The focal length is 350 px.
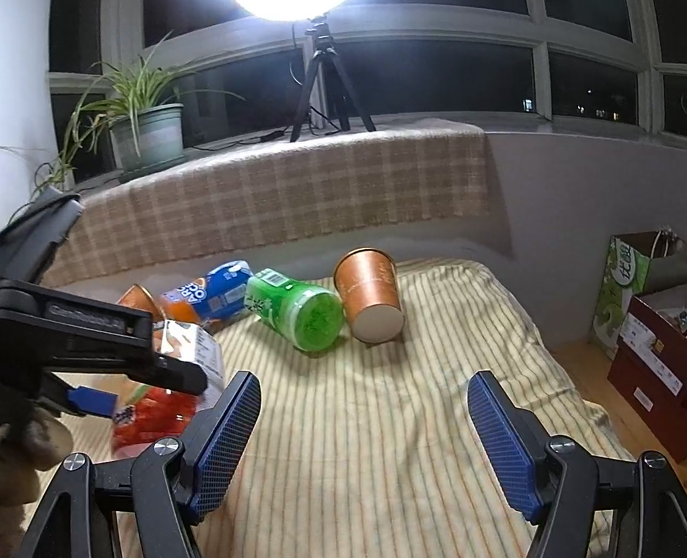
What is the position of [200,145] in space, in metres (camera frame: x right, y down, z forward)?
(-0.539, -0.497, 1.156)

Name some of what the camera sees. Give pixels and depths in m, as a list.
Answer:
- plant pot [148,134]: 0.497 m
- checked ledge [281,197]: 0.460 m

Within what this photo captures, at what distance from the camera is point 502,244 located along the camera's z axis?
0.525 metres

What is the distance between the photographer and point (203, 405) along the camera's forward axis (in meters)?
0.182

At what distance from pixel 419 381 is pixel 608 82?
1670 millimetres

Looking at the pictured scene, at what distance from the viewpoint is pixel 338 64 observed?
460 millimetres

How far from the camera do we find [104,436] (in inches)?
10.16

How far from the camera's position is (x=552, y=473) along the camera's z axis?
6.4 centimetres

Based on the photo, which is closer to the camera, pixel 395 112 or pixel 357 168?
pixel 357 168

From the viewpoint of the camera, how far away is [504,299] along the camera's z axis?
0.382 meters

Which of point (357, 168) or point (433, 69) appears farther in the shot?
point (433, 69)

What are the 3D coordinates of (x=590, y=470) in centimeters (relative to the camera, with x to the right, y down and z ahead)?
(5.8, 4.5, 5.7)

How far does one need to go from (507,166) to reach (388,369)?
14.20 inches

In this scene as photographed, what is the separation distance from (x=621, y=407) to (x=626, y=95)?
151.7 centimetres

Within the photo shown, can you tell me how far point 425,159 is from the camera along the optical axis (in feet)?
1.469

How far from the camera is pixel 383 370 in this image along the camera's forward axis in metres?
0.307

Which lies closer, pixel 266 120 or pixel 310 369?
pixel 310 369

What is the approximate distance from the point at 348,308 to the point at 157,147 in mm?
461
